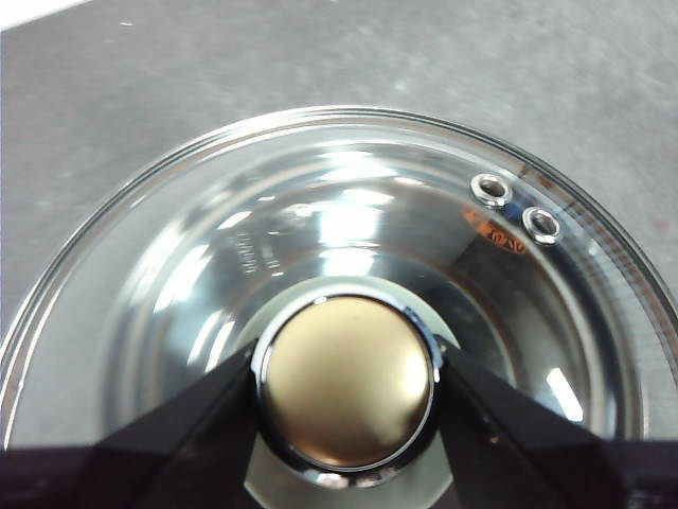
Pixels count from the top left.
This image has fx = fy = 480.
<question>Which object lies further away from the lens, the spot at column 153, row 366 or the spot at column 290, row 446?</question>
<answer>the spot at column 153, row 366</answer>
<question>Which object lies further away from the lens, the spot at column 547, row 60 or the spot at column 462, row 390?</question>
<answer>the spot at column 547, row 60</answer>
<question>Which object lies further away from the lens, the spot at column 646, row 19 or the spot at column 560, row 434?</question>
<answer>the spot at column 646, row 19</answer>
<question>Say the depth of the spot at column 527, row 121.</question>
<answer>47.1 cm</answer>
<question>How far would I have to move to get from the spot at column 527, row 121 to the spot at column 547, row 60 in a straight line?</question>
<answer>9.3 cm</answer>
